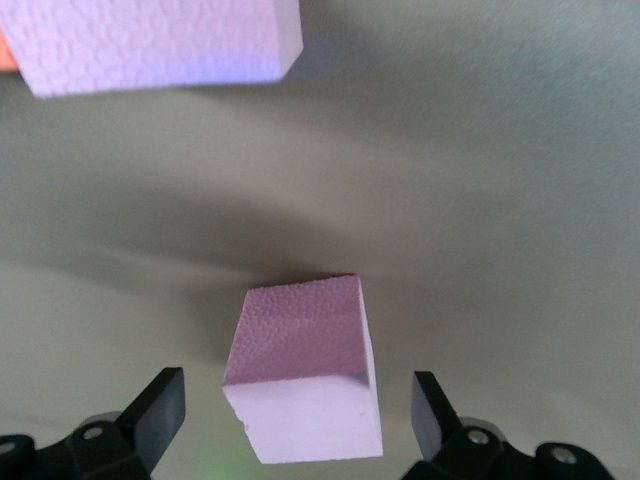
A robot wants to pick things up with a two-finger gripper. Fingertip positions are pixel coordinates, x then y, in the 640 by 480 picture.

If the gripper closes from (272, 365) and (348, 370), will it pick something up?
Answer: No

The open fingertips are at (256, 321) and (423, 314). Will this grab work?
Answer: No

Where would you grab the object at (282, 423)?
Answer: [[225, 360], [394, 374]]

